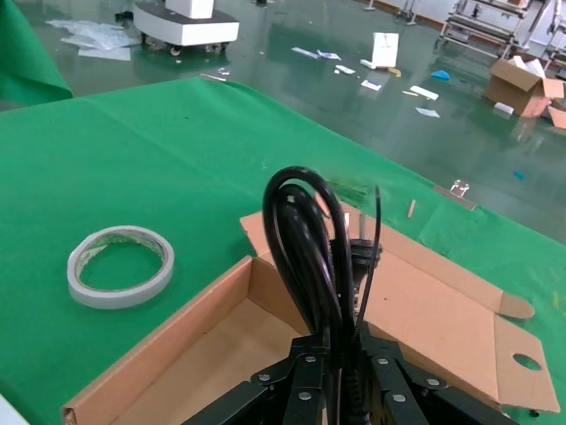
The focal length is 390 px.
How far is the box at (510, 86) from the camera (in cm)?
355.3
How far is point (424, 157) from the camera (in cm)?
264.9
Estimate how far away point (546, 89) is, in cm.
349.1
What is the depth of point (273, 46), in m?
3.72
